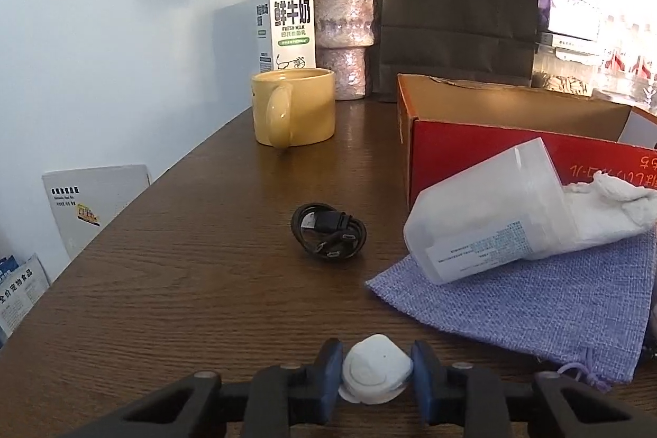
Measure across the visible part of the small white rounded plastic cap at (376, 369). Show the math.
Physical size ≈ 2.7 cm
Endpoints: (372, 405), (381, 334)
Size in pixels = √((381 - 372)² + (405 - 334)²) = 72 px
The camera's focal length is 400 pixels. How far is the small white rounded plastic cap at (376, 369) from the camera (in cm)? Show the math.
Depth = focal length × physical size / size in pixels = 400 × 2.7 / 72 = 15.0 cm
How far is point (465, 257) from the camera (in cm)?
19.2
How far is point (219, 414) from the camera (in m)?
0.087
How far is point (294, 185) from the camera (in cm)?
32.9
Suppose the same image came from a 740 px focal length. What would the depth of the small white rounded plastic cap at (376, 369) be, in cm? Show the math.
Depth = focal length × physical size / size in pixels = 740 × 2.7 / 72 = 27.8 cm
